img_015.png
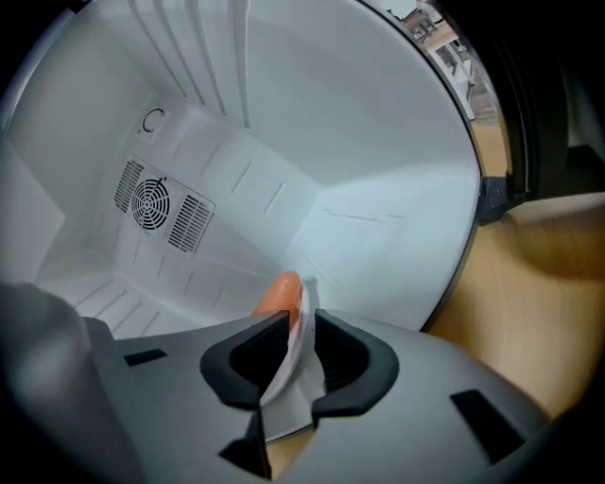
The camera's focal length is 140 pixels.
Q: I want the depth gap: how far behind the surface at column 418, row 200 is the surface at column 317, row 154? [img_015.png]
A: Roughly 72 mm.
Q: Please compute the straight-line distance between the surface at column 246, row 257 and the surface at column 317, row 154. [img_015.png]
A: I get 189 mm.
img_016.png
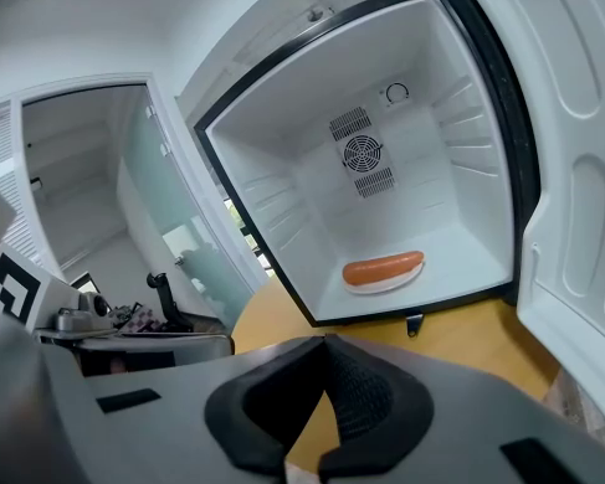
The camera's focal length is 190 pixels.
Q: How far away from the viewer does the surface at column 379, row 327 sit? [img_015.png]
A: Estimated at 70 mm.
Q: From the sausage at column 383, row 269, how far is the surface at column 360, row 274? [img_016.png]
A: roughly 50 mm
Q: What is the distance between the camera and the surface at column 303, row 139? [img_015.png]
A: About 141 mm from the camera.
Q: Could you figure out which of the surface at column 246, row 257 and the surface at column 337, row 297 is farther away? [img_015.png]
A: The more distant is the surface at column 246, row 257.
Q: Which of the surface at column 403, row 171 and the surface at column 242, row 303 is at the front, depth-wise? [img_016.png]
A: The surface at column 403, row 171 is in front.
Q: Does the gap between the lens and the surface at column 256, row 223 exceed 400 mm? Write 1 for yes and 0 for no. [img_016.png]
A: 0
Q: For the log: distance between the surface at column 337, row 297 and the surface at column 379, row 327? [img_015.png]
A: Best guess: 42 mm.
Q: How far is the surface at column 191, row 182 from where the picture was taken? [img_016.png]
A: The camera is 1172 mm from the surface at column 191, row 182.
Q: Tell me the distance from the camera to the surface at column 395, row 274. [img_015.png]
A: 76 mm or so.
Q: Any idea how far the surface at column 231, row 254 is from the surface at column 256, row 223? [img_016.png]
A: It's about 1103 mm.
